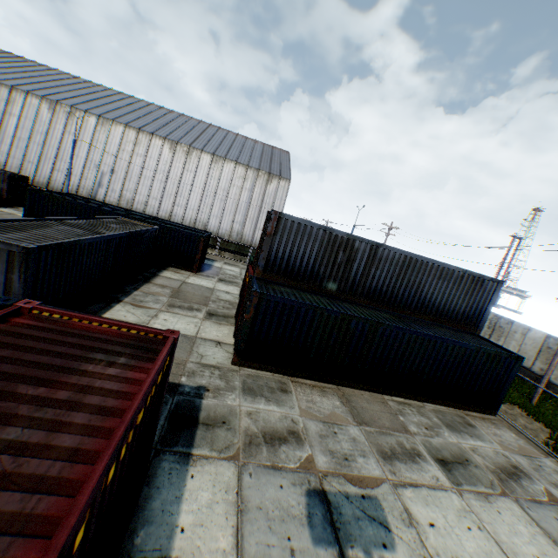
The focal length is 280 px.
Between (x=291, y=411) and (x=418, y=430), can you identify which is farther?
(x=418, y=430)

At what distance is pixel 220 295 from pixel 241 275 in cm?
823

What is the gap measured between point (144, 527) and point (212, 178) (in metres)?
34.3

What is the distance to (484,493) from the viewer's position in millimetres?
7809

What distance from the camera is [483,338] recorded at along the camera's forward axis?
1405cm

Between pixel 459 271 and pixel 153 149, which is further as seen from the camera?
pixel 153 149

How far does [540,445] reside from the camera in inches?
436

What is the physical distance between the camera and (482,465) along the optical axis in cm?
900

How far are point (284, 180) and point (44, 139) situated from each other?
27179mm

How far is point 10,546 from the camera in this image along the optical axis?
6.13 feet

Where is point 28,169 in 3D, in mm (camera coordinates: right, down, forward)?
(-27304, -11919, 30391)

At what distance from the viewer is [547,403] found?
16.0 m

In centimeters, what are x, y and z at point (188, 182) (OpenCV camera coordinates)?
(-1087, -1160, 3359)

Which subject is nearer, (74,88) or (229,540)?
(229,540)

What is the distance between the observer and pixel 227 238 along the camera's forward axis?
3450 cm

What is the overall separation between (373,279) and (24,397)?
12583 millimetres

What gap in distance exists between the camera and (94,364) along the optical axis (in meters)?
3.90

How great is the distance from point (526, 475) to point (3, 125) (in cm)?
4877

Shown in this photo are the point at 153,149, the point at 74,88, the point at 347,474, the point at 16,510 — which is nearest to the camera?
the point at 16,510

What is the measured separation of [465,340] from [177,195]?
104 ft

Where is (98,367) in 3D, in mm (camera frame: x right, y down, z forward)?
(-2476, 1211, 3818)

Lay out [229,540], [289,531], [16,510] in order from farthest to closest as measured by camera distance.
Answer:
[289,531] → [229,540] → [16,510]

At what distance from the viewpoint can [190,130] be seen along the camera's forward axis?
38.1m
